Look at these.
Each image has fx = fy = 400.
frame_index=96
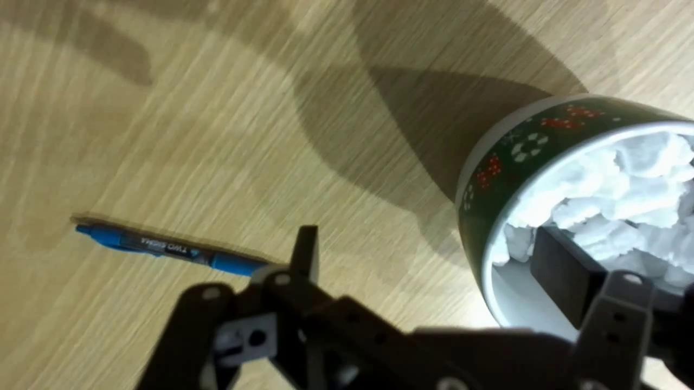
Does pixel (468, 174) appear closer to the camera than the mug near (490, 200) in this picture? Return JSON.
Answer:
{"estimate": false}
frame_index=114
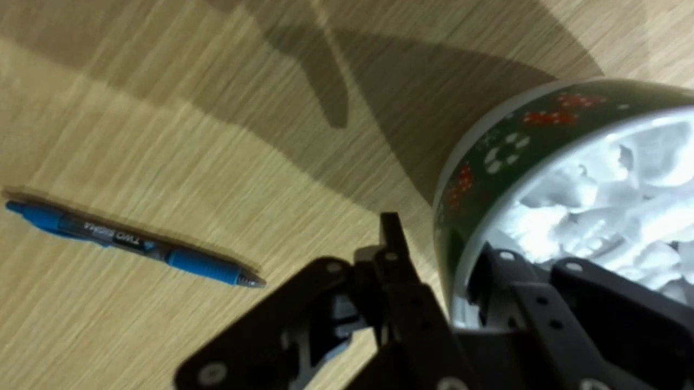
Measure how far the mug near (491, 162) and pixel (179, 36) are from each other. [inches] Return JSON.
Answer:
{"estimate_in": 5.6}
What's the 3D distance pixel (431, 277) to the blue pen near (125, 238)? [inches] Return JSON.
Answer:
{"estimate_in": 6.7}
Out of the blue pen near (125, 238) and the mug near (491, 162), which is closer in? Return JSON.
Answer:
{"estimate": "mug"}
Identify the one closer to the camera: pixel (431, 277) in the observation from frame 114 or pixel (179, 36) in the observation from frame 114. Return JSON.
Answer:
{"estimate": "pixel (179, 36) in the observation from frame 114"}
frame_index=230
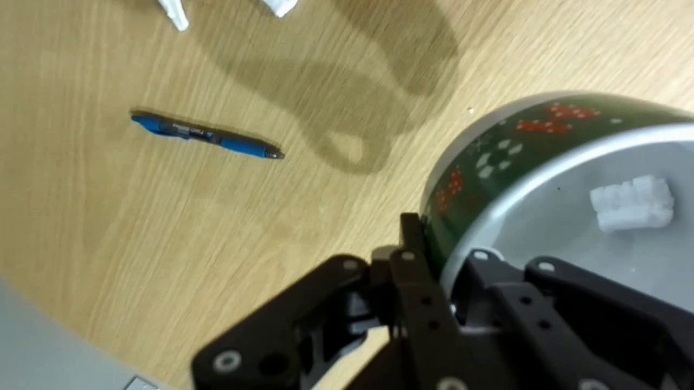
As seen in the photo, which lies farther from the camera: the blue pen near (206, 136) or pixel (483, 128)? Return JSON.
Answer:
{"estimate": "blue pen near (206, 136)"}
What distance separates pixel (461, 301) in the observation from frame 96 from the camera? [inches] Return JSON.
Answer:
{"estimate_in": 11.4}
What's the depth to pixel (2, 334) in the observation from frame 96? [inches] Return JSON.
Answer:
{"estimate_in": 12.1}
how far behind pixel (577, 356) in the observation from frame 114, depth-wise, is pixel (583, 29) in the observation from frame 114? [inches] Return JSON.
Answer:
{"estimate_in": 3.6}
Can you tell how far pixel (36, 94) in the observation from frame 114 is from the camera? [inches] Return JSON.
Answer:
{"estimate_in": 7.5}
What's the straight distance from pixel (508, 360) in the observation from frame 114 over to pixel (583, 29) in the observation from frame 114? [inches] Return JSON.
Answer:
{"estimate_in": 5.9}
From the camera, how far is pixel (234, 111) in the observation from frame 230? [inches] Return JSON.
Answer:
{"estimate_in": 12.7}
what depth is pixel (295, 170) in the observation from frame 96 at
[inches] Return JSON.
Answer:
{"estimate_in": 9.6}
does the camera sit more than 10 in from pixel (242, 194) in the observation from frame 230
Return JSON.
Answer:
{"estimate": true}
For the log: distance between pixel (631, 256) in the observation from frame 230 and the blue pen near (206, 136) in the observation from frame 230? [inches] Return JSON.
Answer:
{"estimate_in": 11.9}
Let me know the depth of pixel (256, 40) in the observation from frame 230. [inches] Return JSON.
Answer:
{"estimate_in": 11.5}
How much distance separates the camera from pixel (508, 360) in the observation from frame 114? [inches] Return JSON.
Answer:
{"estimate_in": 3.4}
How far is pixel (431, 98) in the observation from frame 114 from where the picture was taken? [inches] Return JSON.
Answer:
{"estimate_in": 7.2}
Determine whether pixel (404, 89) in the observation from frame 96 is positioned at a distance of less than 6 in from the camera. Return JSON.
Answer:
{"estimate": false}
